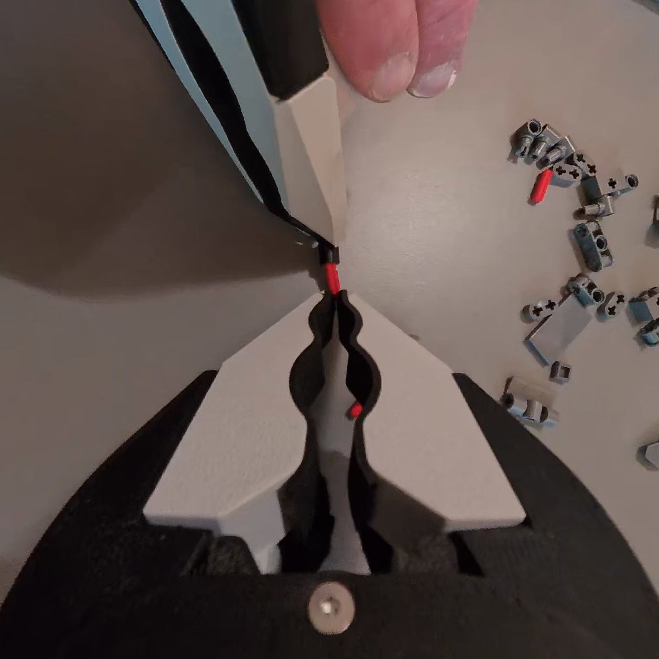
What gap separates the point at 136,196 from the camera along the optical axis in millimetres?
144

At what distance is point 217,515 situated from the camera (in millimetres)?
64

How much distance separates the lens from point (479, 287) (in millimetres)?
171

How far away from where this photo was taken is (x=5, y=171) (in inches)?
5.31

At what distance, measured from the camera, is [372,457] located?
0.073 metres

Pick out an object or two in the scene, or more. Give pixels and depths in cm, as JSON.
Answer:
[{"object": "red pin", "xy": [330, 277], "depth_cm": 15.1}, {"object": "grey table", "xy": [426, 193], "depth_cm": 16.9}]

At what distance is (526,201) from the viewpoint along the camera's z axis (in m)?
0.180

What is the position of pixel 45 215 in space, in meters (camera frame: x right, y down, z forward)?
(-0.096, -0.038, 0.137)

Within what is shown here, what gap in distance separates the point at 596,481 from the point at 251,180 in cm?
19.2

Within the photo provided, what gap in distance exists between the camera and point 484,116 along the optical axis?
17.8cm

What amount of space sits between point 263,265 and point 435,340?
0.076 metres

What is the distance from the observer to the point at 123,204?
14.2cm

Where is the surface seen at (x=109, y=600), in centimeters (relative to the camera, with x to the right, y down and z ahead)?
(-2.9, 3.6, 5.4)
